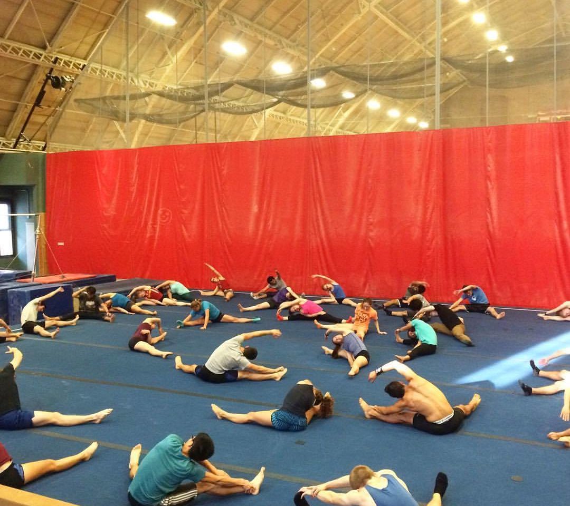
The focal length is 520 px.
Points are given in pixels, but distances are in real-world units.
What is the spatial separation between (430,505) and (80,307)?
9.51 m

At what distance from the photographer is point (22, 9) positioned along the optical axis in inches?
619

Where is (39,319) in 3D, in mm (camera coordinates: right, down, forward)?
(-5276, 1434, 11109)

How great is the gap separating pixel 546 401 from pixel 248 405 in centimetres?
362

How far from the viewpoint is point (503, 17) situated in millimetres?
12297

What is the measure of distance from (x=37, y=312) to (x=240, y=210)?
6201 millimetres

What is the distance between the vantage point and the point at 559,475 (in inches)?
178

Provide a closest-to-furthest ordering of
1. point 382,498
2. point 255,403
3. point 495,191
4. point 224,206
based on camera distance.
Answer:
point 382,498
point 255,403
point 495,191
point 224,206

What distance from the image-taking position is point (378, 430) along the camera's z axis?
5605mm

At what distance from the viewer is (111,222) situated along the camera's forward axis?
54.2 ft

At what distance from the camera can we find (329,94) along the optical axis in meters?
14.0

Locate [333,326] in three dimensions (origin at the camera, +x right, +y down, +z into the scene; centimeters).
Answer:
(83, 126, 894)

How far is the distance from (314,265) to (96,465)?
944cm

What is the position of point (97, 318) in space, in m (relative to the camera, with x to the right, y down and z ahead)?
(-4.15, 1.44, 11.46)

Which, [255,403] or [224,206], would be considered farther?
[224,206]

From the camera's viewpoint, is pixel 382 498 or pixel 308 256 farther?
pixel 308 256

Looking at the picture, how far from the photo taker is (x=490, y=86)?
12.4m

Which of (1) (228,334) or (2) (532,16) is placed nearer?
(1) (228,334)

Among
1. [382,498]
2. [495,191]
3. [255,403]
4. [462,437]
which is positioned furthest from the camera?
[495,191]

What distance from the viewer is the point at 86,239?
16844mm

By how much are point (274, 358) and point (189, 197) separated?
328 inches

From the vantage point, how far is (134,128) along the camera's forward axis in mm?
16766

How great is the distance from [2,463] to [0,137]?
18.7m
